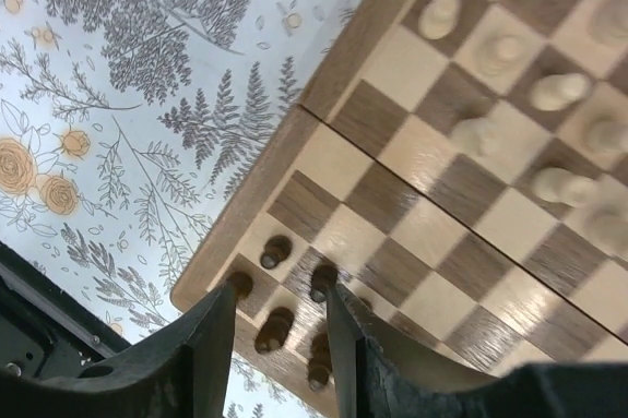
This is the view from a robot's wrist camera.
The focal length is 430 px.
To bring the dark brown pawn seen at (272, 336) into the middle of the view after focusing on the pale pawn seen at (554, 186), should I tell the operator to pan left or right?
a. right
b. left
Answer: b
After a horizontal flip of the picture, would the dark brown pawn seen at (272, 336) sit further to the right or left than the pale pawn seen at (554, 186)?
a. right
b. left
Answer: a
